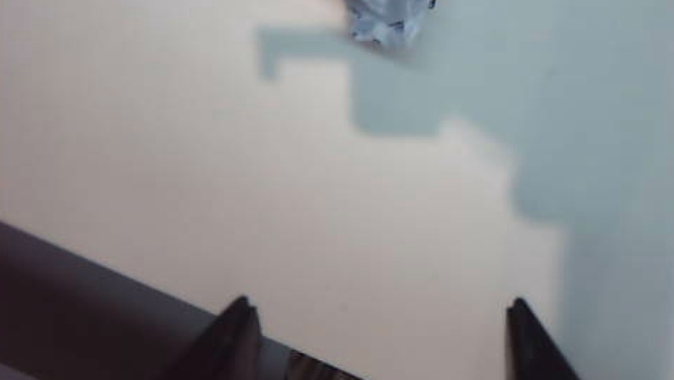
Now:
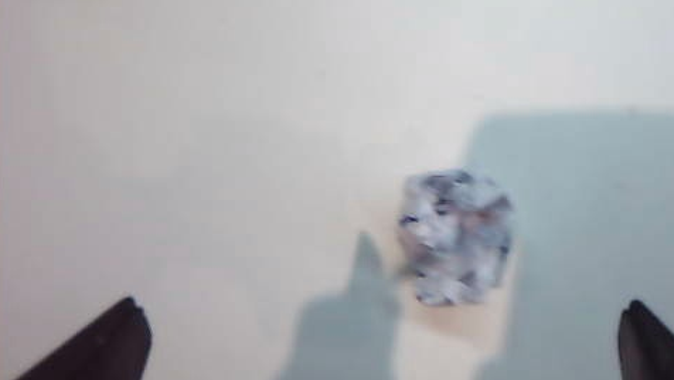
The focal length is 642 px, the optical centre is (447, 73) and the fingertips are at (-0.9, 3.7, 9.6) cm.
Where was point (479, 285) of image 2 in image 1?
[406, 33]
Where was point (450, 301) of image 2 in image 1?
[379, 41]
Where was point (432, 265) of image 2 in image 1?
[366, 10]
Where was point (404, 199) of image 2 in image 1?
out of view
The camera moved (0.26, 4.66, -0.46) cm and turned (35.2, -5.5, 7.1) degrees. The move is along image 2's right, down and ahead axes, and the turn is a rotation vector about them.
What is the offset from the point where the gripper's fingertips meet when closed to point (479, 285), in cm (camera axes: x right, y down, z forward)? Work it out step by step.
Match in image 1: (406, 33)
Lens distortion: small
Without the rotation = (406, 33) rotated by (-35.2, 5.5, -7.1) degrees = (491, 470)
Shift in y = 470 - 285 = 185 px
Pixels from centre = 470 - 73 = 397 px
Depth = (focal length * move down - pixels from centre * move ahead) / shift = (642 * 4.66 - 397 * (-0.46)) / 185 = (2991.72 - (-182.62)) / 185 = 3174.34 / 185 = 17.2 cm
Right of the camera = (x - centre x) * depth / focal length = (479 - 447) * 17.2 / 642 = 0.9 cm
Down from the camera = (y - centre y) * depth / focal length = (285 - 73) * 17.2 / 642 = 5.7 cm
Offset = (right, down, depth) - fingertips = (0.9, 5.7, 17.2) - (-0.9, 3.7, 9.6) = (1.8, 2.0, 7.6) cm
If I closed now, would that point be between the fingertips? no
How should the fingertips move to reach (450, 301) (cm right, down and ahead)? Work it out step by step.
Match in image 1: (379, 41)
Lens distortion: small
Without the rotation = (379, 41) rotated by (-35.2, 5.5, -7.1) degrees = (460, 484)
Shift in y = 484 - 301 = 183 px
Pixels from centre = 484 - 73 = 411 px
Depth = (focal length * move down - pixels from centre * move ahead) / shift = (642 * 4.66 - 411 * (-0.46)) / 183 = (2991.72 - (-189.06)) / 183 = 3180.78 / 183 = 17.4 cm
Right of the camera = (x - centre x) * depth / focal length = (450 - 447) * 17.4 / 642 = 0.1 cm
Down from the camera = (y - centre y) * depth / focal length = (301 - 73) * 17.4 / 642 = 6.2 cm
Offset = (right, down, depth) - fingertips = (0.1, 6.2, 17.4) - (-0.9, 3.7, 9.6) = (1.0, 2.5, 7.8) cm
If I closed now, would that point be between the fingertips? no
